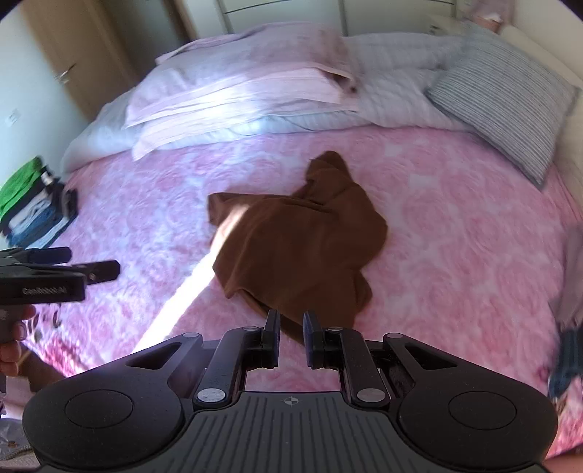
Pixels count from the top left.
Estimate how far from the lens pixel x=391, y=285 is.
18.3 in
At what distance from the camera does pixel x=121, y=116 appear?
33.2 in
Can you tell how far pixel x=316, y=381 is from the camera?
15.6 in
